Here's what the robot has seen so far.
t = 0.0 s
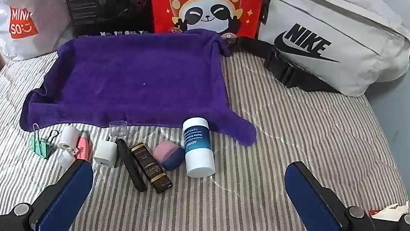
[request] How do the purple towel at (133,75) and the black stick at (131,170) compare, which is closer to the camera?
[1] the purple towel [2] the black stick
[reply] 2
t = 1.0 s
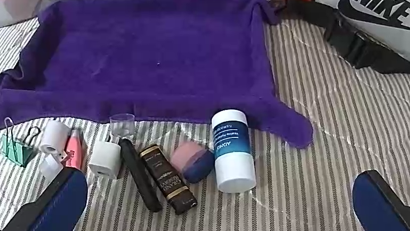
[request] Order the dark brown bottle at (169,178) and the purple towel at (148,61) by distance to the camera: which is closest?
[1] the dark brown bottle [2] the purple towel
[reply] 1
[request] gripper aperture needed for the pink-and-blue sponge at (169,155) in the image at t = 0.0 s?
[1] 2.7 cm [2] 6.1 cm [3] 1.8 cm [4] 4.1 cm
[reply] 4
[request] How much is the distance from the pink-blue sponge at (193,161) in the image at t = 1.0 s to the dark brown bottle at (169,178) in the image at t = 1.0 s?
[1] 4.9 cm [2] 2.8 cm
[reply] 2
